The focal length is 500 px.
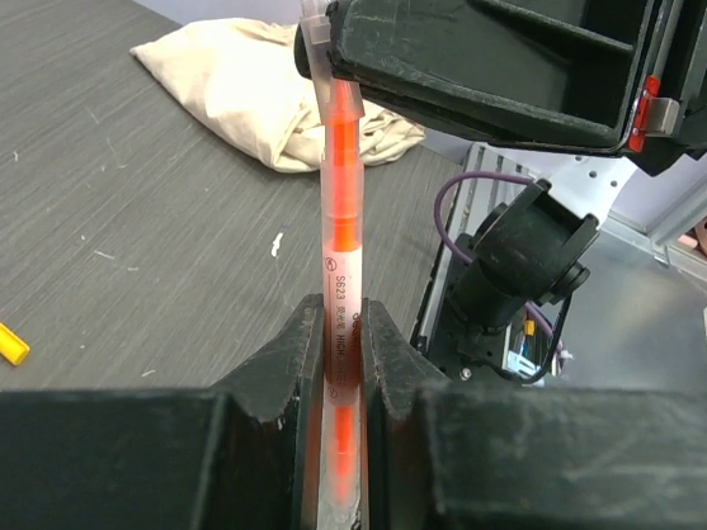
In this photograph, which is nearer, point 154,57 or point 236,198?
point 236,198

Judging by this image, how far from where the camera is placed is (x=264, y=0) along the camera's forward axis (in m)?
0.67

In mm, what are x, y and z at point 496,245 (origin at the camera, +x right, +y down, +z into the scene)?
(114, -16, 398)

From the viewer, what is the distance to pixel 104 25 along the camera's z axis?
0.61 metres

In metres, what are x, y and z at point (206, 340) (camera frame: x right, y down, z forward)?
(-0.116, 0.059, 0.390)

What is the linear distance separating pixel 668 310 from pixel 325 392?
631mm

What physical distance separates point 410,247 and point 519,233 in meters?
0.16

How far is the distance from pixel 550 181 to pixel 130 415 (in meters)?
0.41

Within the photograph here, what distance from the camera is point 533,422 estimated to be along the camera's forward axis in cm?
3.4

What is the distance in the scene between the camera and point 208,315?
1.327ft

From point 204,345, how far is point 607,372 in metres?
0.40

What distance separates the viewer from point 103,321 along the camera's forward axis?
0.37 metres

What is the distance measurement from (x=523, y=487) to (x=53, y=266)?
1.412 feet

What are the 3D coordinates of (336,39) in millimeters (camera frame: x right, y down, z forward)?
(-3, -44, 96)

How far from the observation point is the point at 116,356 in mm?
358

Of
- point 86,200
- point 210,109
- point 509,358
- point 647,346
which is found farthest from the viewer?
point 647,346

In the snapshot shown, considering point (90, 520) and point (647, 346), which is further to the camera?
point (647, 346)

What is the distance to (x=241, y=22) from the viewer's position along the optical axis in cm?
62.0

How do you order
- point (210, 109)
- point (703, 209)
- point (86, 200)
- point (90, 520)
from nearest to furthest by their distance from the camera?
point (90, 520), point (86, 200), point (210, 109), point (703, 209)

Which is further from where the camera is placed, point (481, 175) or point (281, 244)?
point (481, 175)

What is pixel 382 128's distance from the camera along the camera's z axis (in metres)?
0.61

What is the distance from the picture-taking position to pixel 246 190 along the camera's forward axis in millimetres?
508

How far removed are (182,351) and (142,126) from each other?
27.2 cm
